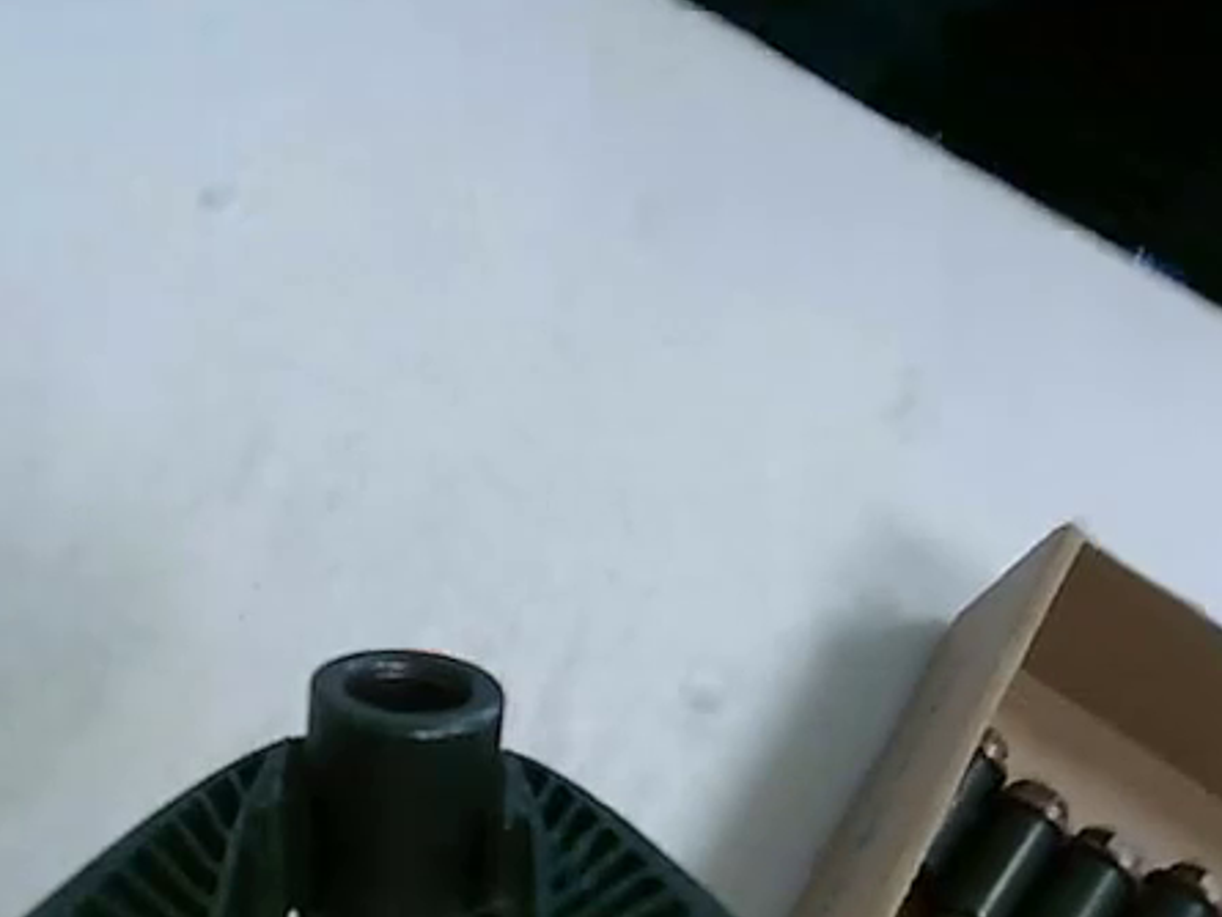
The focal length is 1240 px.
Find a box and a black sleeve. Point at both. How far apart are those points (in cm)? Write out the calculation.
Box: at (910, 778), depth ≈ 28.7 cm
Black sleeve: at (402, 871), depth ≈ 12.6 cm
Gap across the image ≈ 11.4 cm
Depth gap = 28.7 − 12.6 = 16.1 cm
Distance = √(gap across the image² + depth gap²) = √(11.4² + 16.1²) = 19.7 cm
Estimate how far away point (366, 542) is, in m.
0.33
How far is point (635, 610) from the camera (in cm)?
33.3
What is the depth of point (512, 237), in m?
0.40
